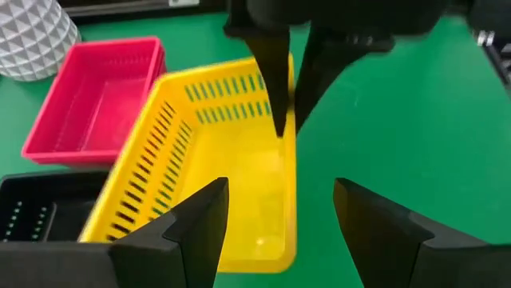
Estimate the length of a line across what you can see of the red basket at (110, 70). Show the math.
True size ≈ 15.2 cm
Opposite edges: (64, 164), (128, 39)
Size in the image = √((128 - 64)² + (164 - 39)²) = 140 px
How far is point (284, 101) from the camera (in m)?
0.146
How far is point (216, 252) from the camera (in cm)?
8.7
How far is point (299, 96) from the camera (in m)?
0.144
